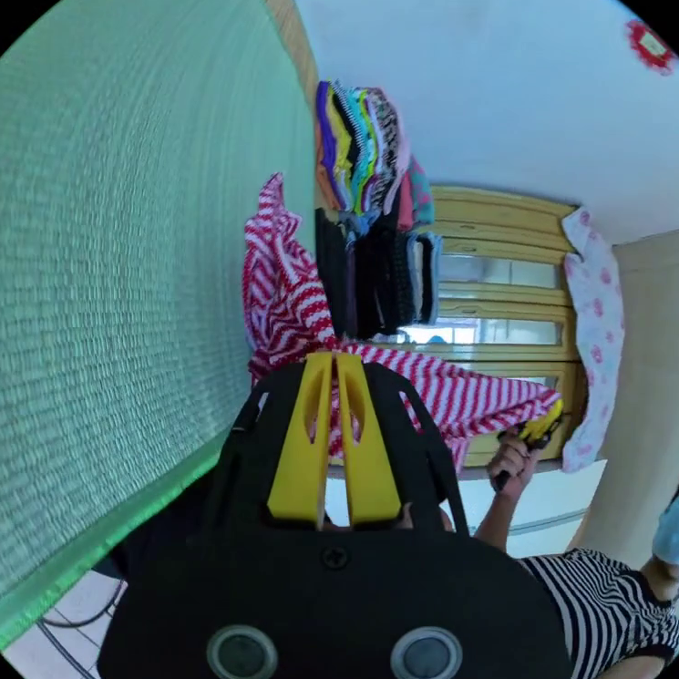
1. Is the gap between the camera and the spot at (241,581) smaller than 2 cm?
no
2. Tell me how far into the scene the spot at (548,256) sits, measured from the camera. Give it in cm. Digits only.
129.6
3. The spot at (197,419): less than 50 cm from camera?
yes
